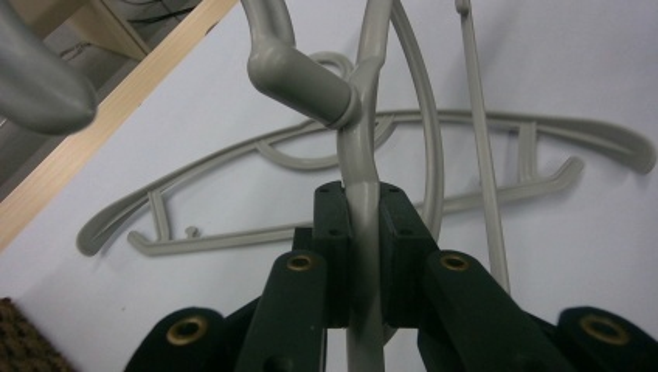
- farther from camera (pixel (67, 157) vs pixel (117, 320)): Pixel (67, 157).
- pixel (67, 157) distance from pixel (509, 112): 45.9 centimeters.
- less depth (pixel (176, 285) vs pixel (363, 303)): Pixel (363, 303).
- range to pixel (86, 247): 27.3 centimeters.
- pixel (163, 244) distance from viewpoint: 27.0 centimeters.
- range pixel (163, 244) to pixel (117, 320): 6.4 centimeters.
